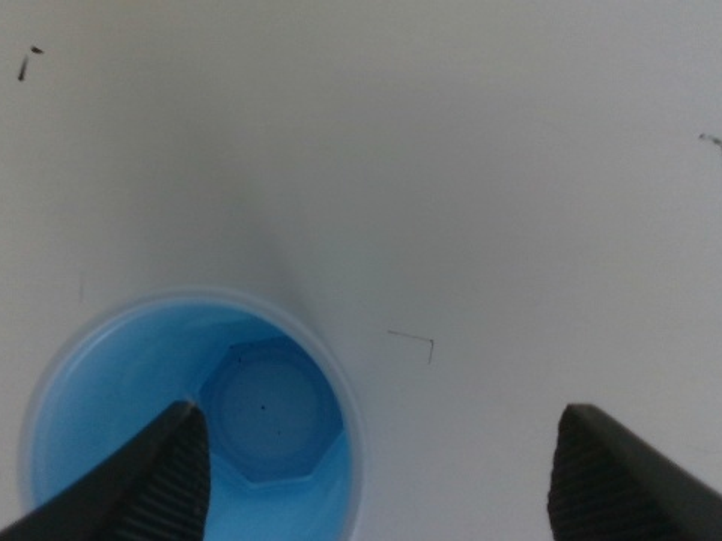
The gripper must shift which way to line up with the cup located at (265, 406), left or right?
Left, judging by the image.
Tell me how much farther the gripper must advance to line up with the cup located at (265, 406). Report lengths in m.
Roughly 0.084 meters.
